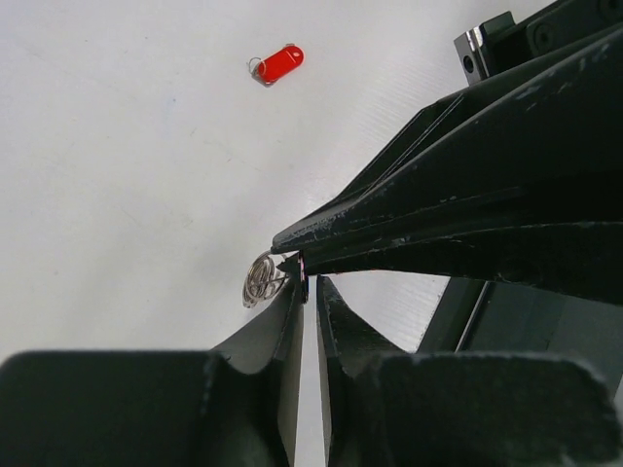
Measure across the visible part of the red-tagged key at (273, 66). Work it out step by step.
Physical span ~ 5.0 cm
Edge pixels: (257, 78), (300, 49)
Span in pixels = sqrt((300 - 257)**2 + (78 - 49)**2) = 52 px
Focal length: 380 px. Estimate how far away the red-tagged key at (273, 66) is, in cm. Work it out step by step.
Depth = focal length * physical span / span in pixels = 380 * 5.0 / 52 = 36.5 cm
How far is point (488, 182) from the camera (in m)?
0.084
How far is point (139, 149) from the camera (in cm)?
34.4
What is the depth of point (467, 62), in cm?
13.2
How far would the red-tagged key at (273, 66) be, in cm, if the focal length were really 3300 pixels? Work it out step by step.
Depth = focal length * physical span / span in pixels = 3300 * 5.0 / 52 = 317.3 cm
